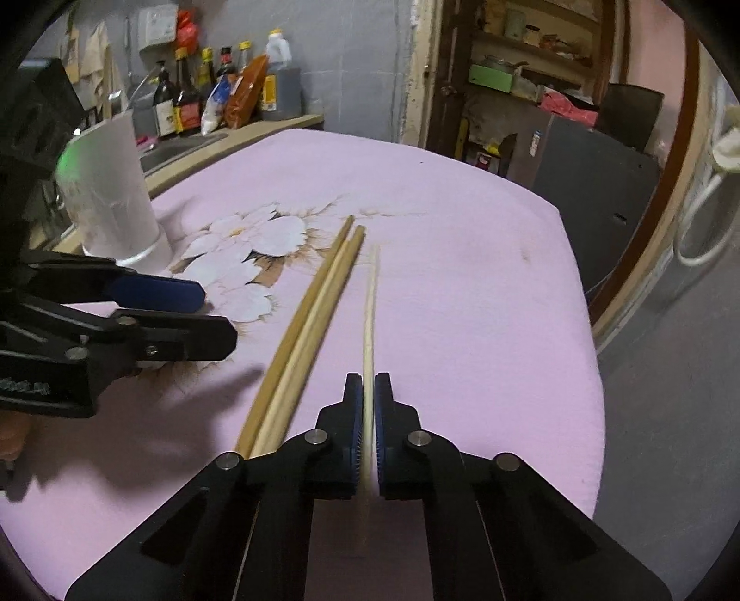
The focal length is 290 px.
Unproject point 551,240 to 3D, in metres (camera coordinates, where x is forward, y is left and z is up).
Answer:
(0.236, -0.186, 0.069)

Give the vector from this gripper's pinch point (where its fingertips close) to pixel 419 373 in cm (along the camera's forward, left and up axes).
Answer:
(0.6, -2.4, 0.5)

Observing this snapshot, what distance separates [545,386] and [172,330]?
17.4 cm

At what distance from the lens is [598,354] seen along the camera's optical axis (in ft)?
2.276

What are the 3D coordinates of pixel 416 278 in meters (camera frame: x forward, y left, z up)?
(0.183, -0.032, 0.020)

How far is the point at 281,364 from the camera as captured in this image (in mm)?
134

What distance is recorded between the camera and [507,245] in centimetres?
21.7

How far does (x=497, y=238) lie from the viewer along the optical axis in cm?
22.3

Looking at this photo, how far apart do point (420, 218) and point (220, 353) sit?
193 mm

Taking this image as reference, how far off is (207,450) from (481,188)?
0.346 meters

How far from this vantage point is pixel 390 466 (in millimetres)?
72

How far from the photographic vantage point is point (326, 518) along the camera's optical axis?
0.089 metres

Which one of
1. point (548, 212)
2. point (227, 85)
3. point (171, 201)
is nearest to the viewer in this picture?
point (171, 201)

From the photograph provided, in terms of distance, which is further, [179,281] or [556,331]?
[556,331]

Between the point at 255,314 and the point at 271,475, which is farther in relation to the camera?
the point at 255,314

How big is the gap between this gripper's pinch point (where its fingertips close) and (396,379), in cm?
1.4

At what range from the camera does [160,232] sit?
0.183m

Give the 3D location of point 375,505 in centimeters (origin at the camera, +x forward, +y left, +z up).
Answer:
(9.4, -0.4, -7.9)

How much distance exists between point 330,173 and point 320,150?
0.299ft

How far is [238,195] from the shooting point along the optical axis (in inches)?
10.20

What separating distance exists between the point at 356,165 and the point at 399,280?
0.197 m

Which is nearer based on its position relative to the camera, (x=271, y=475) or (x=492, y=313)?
(x=271, y=475)

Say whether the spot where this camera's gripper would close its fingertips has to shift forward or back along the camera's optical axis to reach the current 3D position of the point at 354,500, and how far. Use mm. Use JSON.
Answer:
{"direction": "back", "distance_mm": 34}

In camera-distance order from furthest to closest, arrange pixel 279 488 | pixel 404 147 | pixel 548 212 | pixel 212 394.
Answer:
pixel 404 147 > pixel 548 212 > pixel 212 394 > pixel 279 488

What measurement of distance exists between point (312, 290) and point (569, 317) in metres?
0.176

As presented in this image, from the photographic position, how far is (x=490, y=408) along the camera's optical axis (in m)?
0.122

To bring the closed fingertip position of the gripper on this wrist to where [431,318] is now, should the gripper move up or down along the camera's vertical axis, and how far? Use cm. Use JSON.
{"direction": "up", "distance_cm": 3.1}
